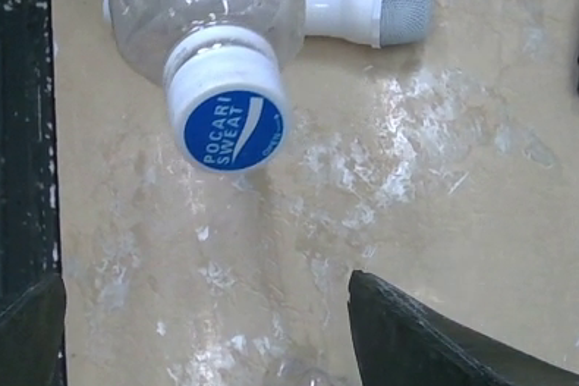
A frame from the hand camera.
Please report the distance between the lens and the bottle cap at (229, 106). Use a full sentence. The bottle cap at (229, 106) lies at roughly 13.5 centimetres from the camera.
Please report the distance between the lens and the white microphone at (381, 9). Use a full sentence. The white microphone at (381, 9) lies at roughly 35.8 centimetres from the camera.
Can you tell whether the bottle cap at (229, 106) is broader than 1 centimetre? yes
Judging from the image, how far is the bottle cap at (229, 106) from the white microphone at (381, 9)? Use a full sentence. The straight-line distance between the bottle cap at (229, 106) and the white microphone at (381, 9) is 26.7 centimetres.
